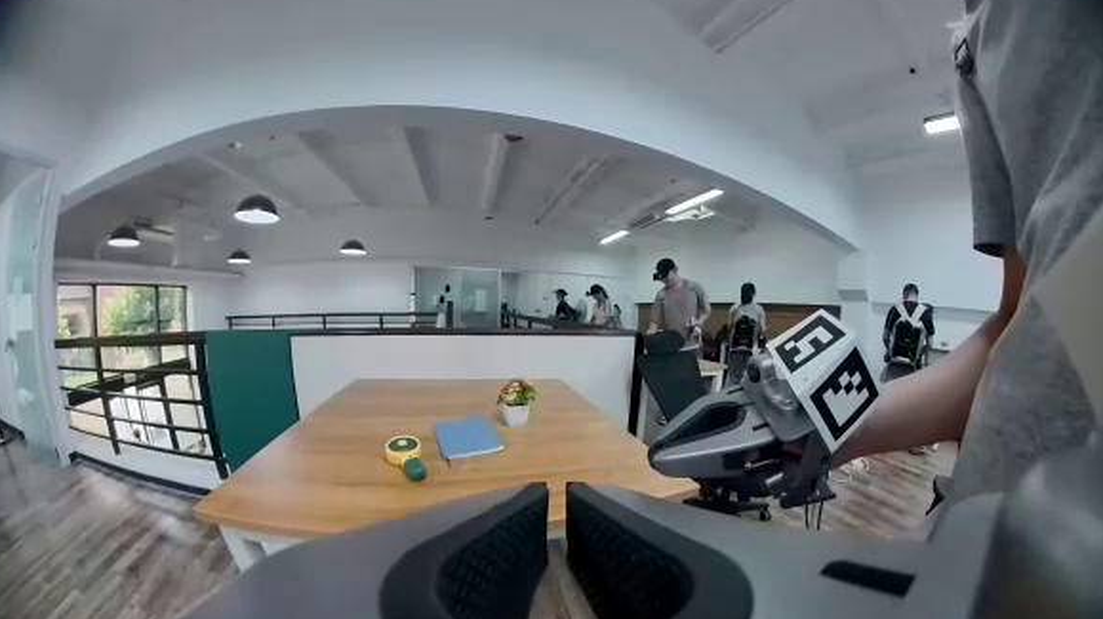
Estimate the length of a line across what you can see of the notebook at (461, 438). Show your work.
True span ≈ 15.7 cm
Edge pixels: (438, 442), (496, 433)
Span in pixels = √((496 − 438)² + (442 − 433)²) = 59 px
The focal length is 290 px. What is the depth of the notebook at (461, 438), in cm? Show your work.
Depth = focal length × true span ÷ span in pixels = 290 × 15.7 ÷ 59 = 77.2 cm
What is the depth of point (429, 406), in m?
0.951
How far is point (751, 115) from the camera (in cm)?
178.7
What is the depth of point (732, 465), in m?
0.189
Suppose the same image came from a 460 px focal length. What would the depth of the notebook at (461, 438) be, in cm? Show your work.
Depth = focal length × true span ÷ span in pixels = 460 × 15.7 ÷ 59 = 122.4 cm
